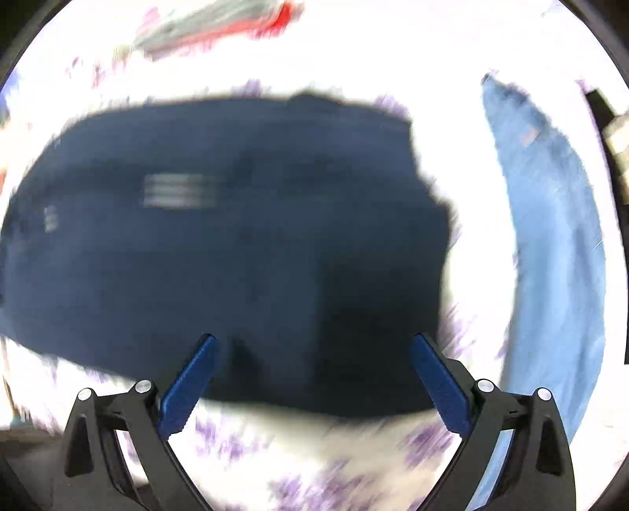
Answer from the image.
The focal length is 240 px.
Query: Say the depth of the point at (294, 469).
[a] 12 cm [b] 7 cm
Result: a
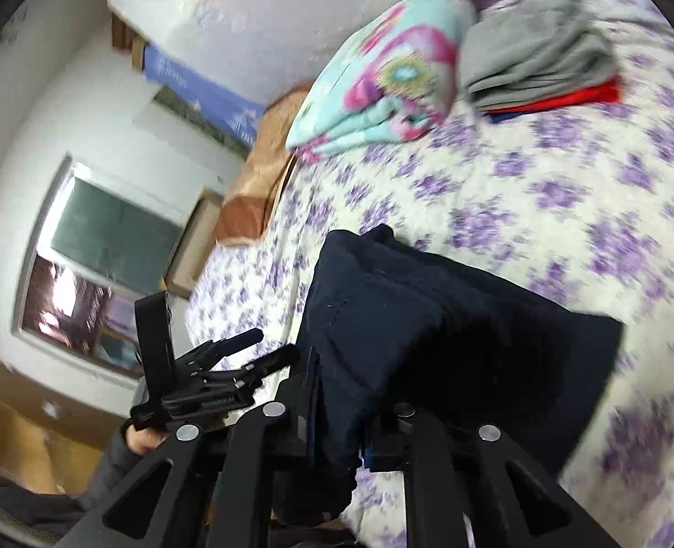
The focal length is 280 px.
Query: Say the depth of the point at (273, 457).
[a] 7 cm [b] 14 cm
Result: a
